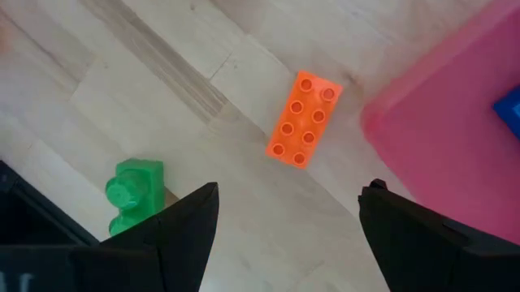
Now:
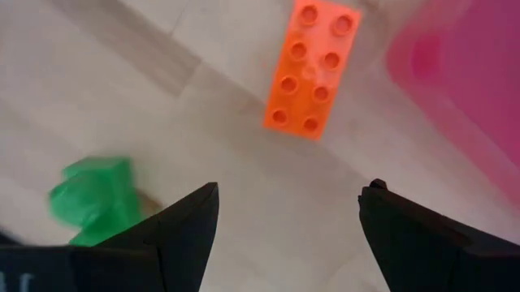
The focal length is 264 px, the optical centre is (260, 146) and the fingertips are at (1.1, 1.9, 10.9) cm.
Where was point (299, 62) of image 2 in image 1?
[296, 115]
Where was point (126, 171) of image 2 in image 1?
[161, 173]
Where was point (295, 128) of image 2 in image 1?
[288, 159]
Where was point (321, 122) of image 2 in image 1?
[307, 157]
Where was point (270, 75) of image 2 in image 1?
[275, 119]
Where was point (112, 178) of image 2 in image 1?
[151, 176]
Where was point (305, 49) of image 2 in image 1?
[301, 106]
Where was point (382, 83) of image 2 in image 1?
[356, 134]
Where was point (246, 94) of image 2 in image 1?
[257, 129]
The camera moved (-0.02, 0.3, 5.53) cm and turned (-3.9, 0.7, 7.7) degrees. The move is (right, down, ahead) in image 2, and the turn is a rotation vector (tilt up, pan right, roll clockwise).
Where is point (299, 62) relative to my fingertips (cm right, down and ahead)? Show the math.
In image 1: (296, 115)
Lens distortion: small
Corrected for the turn = (296, 115) rotated by (3.9, -0.7, -7.7) degrees = (287, 92)
Disparity in y = 92 − 62 = 30 px
Pixels from centre = 92 − 146 = -54 px
Depth = (focal length × move down − pixels from centre × move ahead) ÷ disparity = (264 × 0.3 − (-54) × 5.53) ÷ 30 = (79.2 − (-298.62)) ÷ 30 = 377.82 ÷ 30 = 12.6 cm
Right of the camera = (x − centre x) × depth ÷ focal length = (299 − 260) × 12.6 ÷ 264 = 1.9 cm
Down from the camera = (y − centre y) × depth ÷ focal length = (62 − 146) × 12.6 ÷ 264 = -4.0 cm
From the fingertips = (right, down, depth) − fingertips = (1.9, -4.0, 12.6) − (1.1, 1.9, 10.9) = (0.8, -5.9, 1.7) cm
Is that point where the fingertips would close? no
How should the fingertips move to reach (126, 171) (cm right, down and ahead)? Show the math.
In image 1: (161, 173)
Lens distortion: small
Corrected for the turn = (161, 173) rotated by (3.9, -0.7, -7.7) degrees = (161, 168)
Disparity in x = 161 − 126 = 35 px
Pixels from centre = 161 − 260 = -99 px
Depth = (focal length × move right − pixels from centre × move ahead) ÷ disparity = (264 × (-0.02) − (-99) × 5.53) ÷ 35 = (-5.28 − (-547.47)) ÷ 35 = 542.19 ÷ 35 = 15.5 cm
Right of the camera = (x − centre x) × depth ÷ focal length = (126 − 260) × 15.5 ÷ 264 = -7.9 cm
Down from the camera = (y − centre y) × depth ÷ focal length = (171 − 146) × 15.5 ÷ 264 = 1.5 cm
From the fingertips = (right, down, depth) − fingertips = (-7.9, 1.5, 15.5) − (1.1, 1.9, 10.9) = (-9.0, -0.4, 4.6) cm
Is that point where the fingertips would close? no
